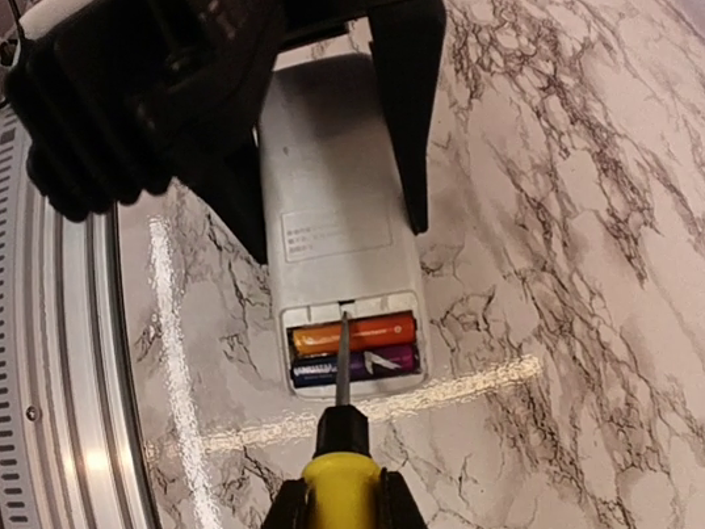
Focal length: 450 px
Prompt: In this photo, does the spot at <424, 124> lie less than 7 cm from the point the shot was taken from?
a) Yes
b) No
Response: b

Prompt: In this photo, does the spot at <277, 259> lie less than 30 cm from the point the shot was taken from?
a) No
b) Yes
Response: b

Prompt: In this photo, does the spot at <281, 454> lie less than 10 cm from the point the shot was taken from?
a) Yes
b) No
Response: b

Prompt: In this photo, does the spot at <630, 133> lie less than 25 cm from the point the shot was taken from?
a) Yes
b) No
Response: b

Prompt: In this photo, does the spot at <633, 217> lie less than 60 cm from the point the shot was taken from?
a) Yes
b) No
Response: a

Prompt: In this photo, does the spot at <93, 324> lie less than 12 cm from the point the shot was taken from?
a) Yes
b) No
Response: b

